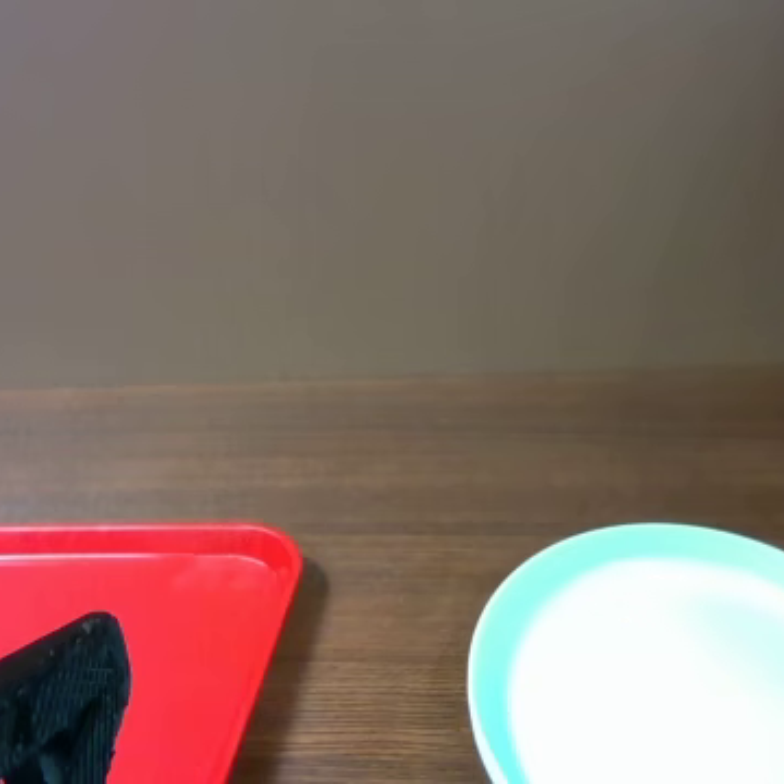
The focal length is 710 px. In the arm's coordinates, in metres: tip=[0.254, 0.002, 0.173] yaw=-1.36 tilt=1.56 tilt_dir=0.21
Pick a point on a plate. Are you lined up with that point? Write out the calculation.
Plate: at (482, 717)
Spot straight below the gripper: below the picture
Offset right in the picture: about 0.000 m
Offset up in the picture: about 0.125 m
Picture right, in the arm's axes = (cos(yaw), sin(yaw)) = (cos(-1.36), sin(-1.36)) = (0.209, -0.978)
Picture up, in the arm's axes = (-sin(yaw), cos(yaw)) = (0.978, 0.209)
Move = offset right * picture right + offset up * picture up = 0.000 * (0.209, -0.978) + 0.125 * (0.978, 0.209) = (0.122, 0.026) m
Target = tip + move = (0.254, 0.002) + (0.122, 0.026) = (0.376, 0.028) m
Distance to move = sqrt(0.122^2 + 0.026^2) = 0.125 m
Lined up (within 0.02 m)? 0.125 >= 0.02, so no
